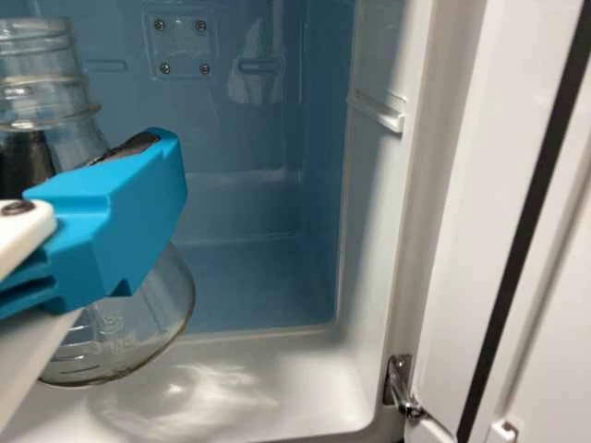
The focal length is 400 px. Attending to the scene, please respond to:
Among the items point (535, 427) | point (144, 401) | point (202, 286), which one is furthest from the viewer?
point (202, 286)

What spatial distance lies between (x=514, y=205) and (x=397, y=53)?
2.88 inches

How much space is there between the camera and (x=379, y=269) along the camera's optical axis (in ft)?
0.633

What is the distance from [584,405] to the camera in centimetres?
12.9

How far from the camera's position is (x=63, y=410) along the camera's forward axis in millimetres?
224

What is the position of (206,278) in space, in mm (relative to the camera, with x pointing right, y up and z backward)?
(-71, -47, -332)

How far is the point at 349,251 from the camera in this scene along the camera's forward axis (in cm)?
24.2

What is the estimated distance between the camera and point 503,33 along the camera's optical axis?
0.397ft

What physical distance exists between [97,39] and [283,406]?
0.280 meters

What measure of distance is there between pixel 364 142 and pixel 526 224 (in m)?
0.092

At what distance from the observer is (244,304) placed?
0.303m

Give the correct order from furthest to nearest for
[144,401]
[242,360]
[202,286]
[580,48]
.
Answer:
[202,286], [242,360], [144,401], [580,48]

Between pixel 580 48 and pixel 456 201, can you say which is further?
pixel 456 201

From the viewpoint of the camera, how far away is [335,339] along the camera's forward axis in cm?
27.1

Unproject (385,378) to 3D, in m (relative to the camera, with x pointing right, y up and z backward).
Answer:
(0.047, -0.079, -0.204)

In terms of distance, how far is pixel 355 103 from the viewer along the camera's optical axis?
0.690ft

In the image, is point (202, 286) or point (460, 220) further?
point (202, 286)

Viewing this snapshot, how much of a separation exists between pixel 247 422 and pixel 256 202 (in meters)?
0.198

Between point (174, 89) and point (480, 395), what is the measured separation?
0.286 meters

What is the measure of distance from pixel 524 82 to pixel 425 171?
0.147 feet

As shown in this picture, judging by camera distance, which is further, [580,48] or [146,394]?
[146,394]

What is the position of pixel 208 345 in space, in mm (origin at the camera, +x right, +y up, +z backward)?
(-56, -82, -267)

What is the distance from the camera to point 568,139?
0.366 ft
